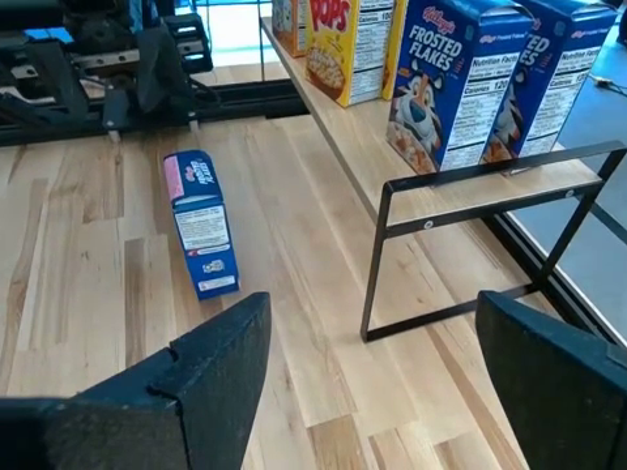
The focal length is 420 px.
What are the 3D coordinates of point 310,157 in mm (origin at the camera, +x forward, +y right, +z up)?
(595, -3, 109)

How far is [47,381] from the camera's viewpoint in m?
0.361

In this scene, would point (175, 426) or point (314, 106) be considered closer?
point (175, 426)

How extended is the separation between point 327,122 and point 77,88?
22.8 cm

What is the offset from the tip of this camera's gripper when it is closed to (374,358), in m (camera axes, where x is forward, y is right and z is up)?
(0.271, 0.038, -0.093)

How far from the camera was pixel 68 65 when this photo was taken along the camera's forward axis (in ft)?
1.268

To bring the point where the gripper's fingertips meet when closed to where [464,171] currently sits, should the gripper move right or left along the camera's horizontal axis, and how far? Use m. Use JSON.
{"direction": "right", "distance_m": 0.087}

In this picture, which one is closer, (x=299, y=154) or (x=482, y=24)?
(x=482, y=24)

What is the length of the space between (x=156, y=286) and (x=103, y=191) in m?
0.174

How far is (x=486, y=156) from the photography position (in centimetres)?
33.8

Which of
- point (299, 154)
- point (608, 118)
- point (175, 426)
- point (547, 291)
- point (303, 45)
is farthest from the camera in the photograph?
point (608, 118)

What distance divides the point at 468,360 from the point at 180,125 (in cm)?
50.8

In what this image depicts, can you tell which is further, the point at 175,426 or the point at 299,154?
the point at 299,154

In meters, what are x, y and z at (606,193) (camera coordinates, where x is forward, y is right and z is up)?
(1.951, 1.420, 0.200)

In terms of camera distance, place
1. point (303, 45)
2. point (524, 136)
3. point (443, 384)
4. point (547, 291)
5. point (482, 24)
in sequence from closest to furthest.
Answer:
1. point (482, 24)
2. point (524, 136)
3. point (443, 384)
4. point (547, 291)
5. point (303, 45)

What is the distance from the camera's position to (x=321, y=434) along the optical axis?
33.3 centimetres

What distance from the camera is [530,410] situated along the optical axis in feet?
0.257

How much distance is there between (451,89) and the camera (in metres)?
0.268

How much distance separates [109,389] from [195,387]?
0.47 inches

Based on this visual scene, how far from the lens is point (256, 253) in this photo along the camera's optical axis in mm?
466

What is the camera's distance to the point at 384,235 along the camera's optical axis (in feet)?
0.963

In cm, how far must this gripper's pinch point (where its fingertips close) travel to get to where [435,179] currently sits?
18.7

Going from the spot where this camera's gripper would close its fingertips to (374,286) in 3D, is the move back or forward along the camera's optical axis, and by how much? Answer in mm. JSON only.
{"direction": "forward", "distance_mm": 225}

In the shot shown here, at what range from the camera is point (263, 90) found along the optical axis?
69.0 cm

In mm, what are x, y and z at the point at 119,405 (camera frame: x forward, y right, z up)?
(49, -22, -19)

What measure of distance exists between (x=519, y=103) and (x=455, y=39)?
79 millimetres

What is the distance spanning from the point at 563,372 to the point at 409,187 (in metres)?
0.210
